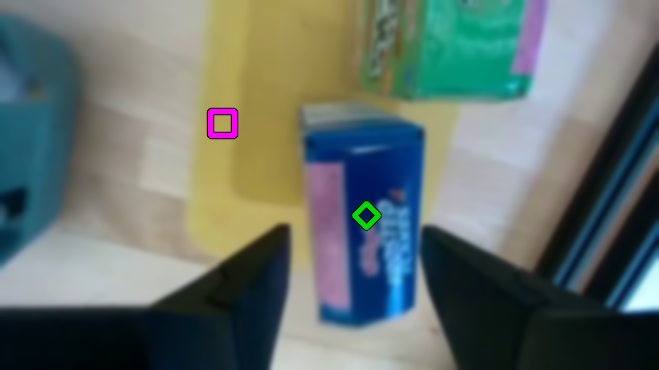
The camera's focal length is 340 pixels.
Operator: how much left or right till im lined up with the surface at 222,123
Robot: 0.081 meters left
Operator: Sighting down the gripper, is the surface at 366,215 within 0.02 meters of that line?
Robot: yes
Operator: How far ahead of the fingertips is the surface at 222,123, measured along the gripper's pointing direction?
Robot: 0.126 meters
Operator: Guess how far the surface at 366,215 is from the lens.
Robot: 0.107 meters
